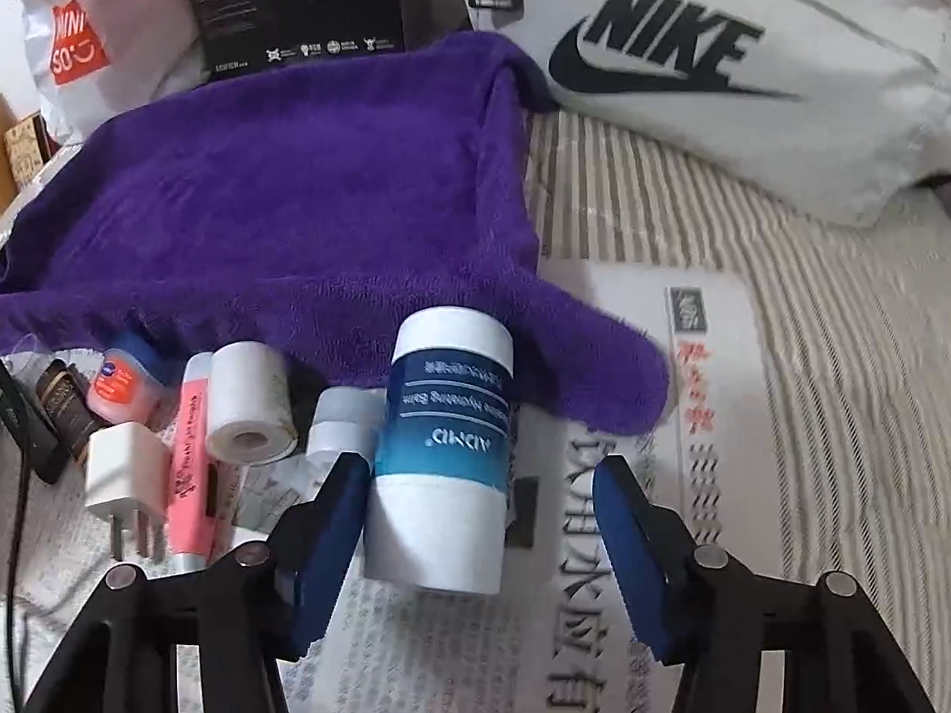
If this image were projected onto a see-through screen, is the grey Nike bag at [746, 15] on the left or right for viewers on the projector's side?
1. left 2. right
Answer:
2. right
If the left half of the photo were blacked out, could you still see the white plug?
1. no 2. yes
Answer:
1. no
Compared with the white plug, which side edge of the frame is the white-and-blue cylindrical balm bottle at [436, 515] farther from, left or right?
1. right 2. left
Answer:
2. left
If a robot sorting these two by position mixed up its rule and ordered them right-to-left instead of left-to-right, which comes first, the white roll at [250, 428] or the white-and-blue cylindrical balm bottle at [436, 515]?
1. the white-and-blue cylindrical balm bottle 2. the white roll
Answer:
1. the white-and-blue cylindrical balm bottle
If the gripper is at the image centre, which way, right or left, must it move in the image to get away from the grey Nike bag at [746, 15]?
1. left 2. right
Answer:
1. left
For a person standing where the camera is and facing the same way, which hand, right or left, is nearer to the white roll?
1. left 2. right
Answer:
1. left
